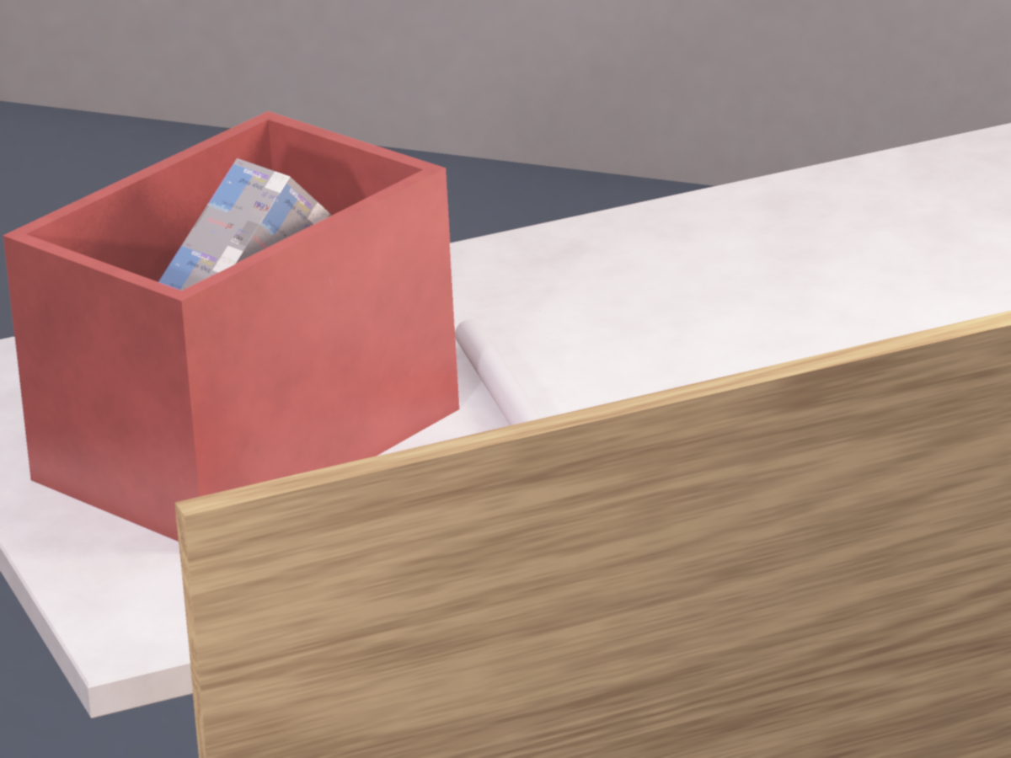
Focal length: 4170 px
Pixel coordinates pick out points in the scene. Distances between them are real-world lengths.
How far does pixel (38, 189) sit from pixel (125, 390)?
~288 centimetres
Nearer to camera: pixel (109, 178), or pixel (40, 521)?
Pixel (40, 521) is closer to the camera.
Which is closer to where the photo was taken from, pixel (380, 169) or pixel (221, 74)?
It's pixel (380, 169).
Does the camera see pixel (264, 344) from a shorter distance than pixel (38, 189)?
Yes
